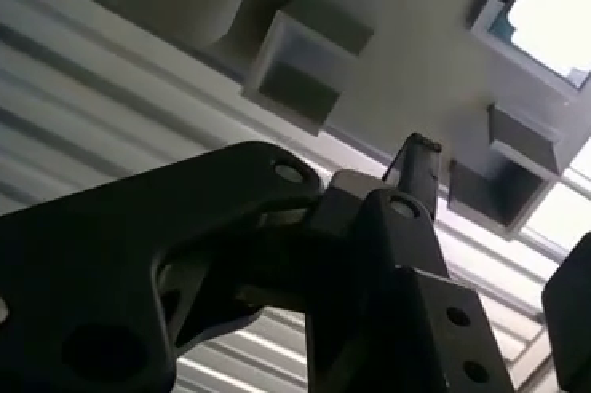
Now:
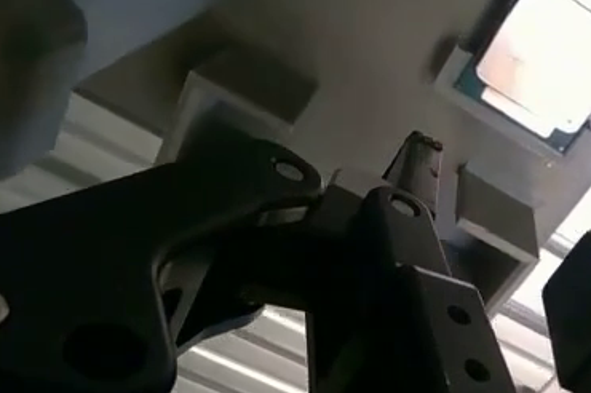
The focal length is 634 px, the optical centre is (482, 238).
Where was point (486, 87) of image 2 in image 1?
[515, 31]
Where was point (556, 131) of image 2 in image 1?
[574, 71]
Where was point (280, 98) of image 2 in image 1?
[344, 38]
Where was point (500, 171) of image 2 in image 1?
[524, 108]
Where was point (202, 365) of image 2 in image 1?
hidden
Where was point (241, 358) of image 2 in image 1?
hidden
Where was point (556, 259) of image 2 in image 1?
[570, 191]
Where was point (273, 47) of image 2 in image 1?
out of view
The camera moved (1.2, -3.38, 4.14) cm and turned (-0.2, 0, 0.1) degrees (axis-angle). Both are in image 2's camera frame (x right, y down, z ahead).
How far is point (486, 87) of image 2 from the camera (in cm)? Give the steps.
In image 1: (515, 31)
Lens distortion: small
With the camera's turn undone = (515, 31) rotated by (0.2, 0, -0.1) degrees = (515, 28)
Parallax in y = 28 - 87 = -59 px
Pixels from centre = 28 - 238 = -210 px
Depth = (focal length * move down - pixels from centre * move ahead) / parallax = (634 * (-3.38) - (-210) * 4.14) / (-59) = (-2142.92 - (-869.4)) / (-59) = -1273.52 / (-59) = 21.6 cm
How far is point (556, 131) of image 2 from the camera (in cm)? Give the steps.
In image 1: (574, 71)
Lens distortion: small
With the camera's turn undone = (574, 71) rotated by (0.2, 0, -0.1) degrees = (574, 68)
Parallax in y = 68 - 131 = -63 px
Pixels from centre = 68 - 238 = -170 px
Depth = (focal length * move down - pixels from centre * move ahead) / parallax = (634 * (-3.38) - (-170) * 4.14) / (-63) = (-2142.92 - (-703.8)) / (-63) = -1439.12 / (-63) = 22.8 cm
